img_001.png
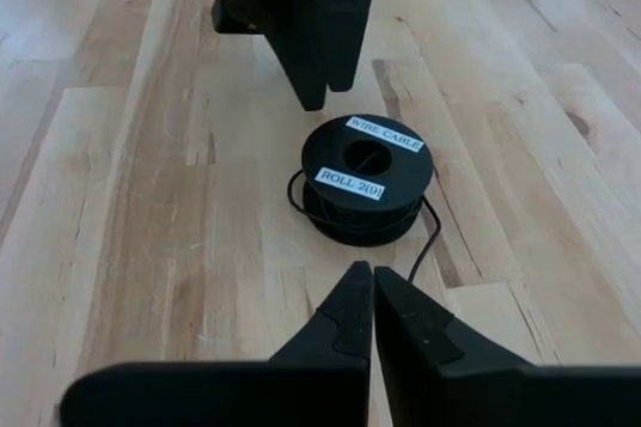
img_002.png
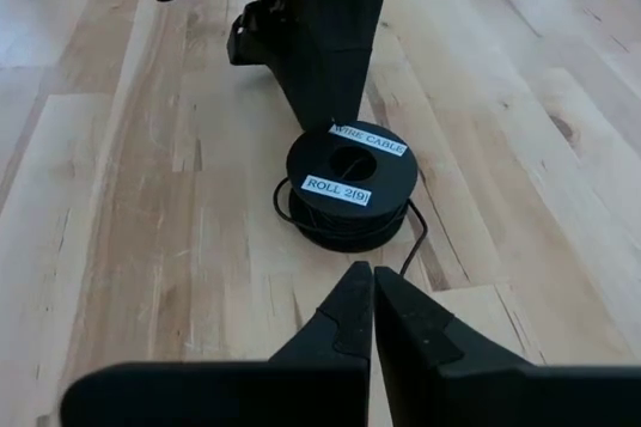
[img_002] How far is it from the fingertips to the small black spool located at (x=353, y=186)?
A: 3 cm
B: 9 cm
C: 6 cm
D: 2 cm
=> B
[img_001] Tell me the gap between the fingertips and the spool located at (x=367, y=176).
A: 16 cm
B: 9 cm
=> B
